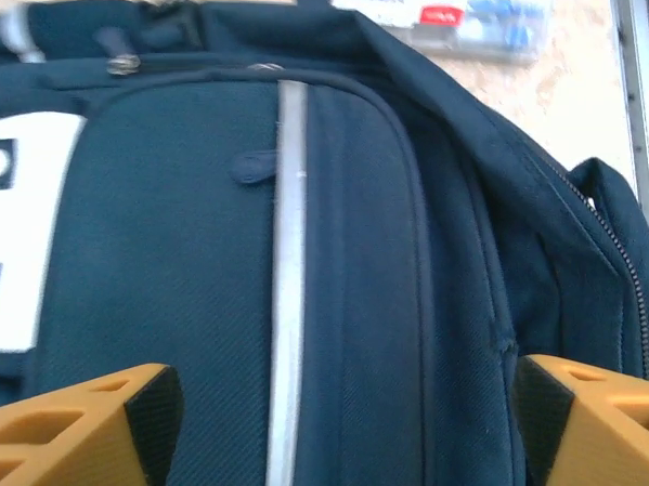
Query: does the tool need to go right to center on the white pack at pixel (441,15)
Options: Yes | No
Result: Yes
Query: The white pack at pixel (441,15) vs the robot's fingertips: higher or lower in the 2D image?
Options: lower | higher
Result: higher
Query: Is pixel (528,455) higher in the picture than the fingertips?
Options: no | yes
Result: no
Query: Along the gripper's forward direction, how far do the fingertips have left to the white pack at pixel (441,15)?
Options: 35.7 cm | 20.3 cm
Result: 20.3 cm
